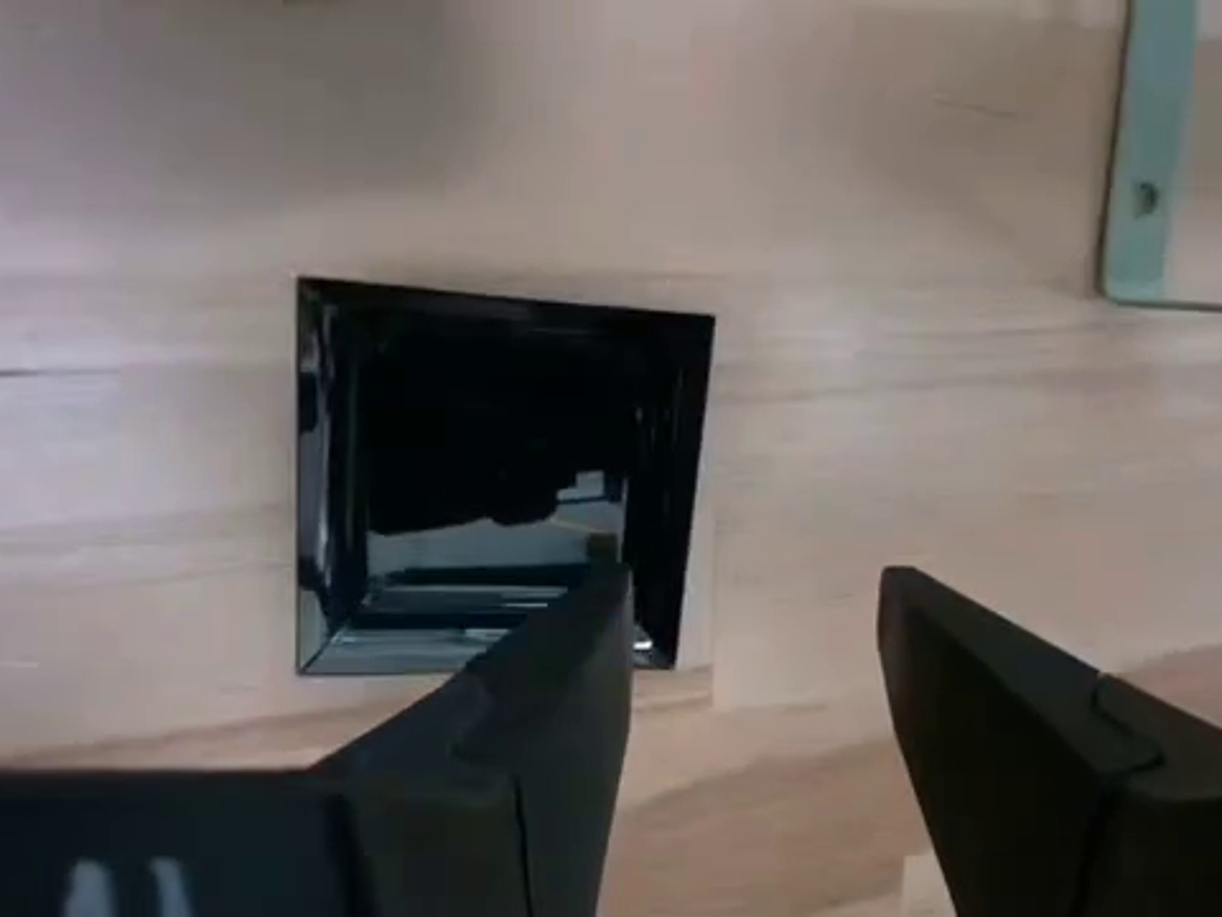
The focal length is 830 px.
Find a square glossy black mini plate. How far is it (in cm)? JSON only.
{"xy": [500, 411], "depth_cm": 14.6}
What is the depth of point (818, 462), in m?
0.17
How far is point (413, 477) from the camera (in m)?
0.14
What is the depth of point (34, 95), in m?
0.12
